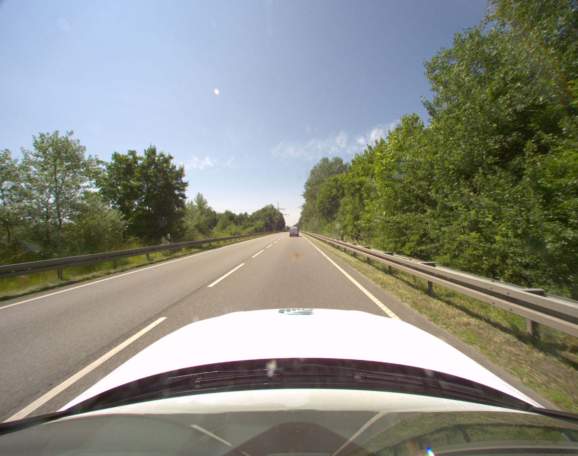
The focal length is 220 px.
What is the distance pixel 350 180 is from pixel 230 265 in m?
23.6

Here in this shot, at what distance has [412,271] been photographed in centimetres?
474

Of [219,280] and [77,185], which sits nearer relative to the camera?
[219,280]

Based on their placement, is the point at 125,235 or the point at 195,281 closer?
the point at 195,281

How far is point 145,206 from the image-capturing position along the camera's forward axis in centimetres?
1881

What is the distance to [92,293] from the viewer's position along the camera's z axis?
17.6 feet

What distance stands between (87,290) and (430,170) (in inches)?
440

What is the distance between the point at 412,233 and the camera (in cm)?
791

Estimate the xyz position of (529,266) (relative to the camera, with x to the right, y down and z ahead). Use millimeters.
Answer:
(5645, 938, 5164)

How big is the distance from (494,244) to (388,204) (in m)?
5.85

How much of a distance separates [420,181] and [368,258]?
3.86 metres

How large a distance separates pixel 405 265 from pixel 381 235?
7.13 meters

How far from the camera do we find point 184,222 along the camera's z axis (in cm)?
2408

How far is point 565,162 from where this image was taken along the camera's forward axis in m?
4.39

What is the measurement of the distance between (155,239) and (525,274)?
21.0 meters

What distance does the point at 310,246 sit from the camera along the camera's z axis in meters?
17.9

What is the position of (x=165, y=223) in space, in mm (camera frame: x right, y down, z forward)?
(-10311, -237, 17449)

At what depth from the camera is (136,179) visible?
16.6m

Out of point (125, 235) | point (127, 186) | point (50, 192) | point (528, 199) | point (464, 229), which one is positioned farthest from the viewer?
point (127, 186)

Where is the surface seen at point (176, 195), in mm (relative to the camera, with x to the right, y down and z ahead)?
(-10700, -2796, 19840)

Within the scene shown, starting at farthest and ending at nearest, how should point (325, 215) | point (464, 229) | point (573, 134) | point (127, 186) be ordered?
point (325, 215) → point (127, 186) → point (464, 229) → point (573, 134)

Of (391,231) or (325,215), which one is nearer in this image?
(391,231)

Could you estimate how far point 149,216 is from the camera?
1763 centimetres
